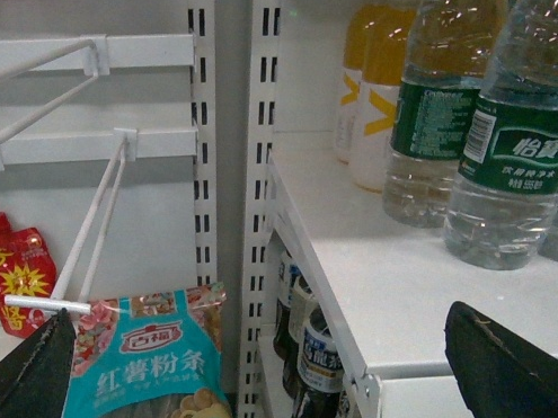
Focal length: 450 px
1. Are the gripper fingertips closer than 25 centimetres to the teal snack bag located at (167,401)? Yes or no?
no
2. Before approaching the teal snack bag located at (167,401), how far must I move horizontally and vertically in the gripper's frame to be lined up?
left: 6.0 centimetres, down: 31.0 centimetres
